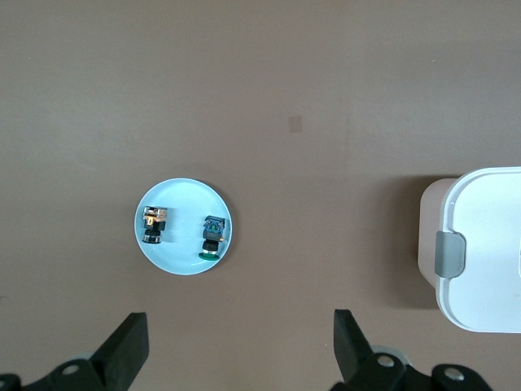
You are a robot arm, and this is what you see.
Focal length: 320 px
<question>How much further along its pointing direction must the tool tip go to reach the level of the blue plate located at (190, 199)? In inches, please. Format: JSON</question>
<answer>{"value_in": 16.9}</answer>
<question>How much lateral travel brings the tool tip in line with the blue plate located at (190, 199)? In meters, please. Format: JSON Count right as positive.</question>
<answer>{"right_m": -0.125}</answer>
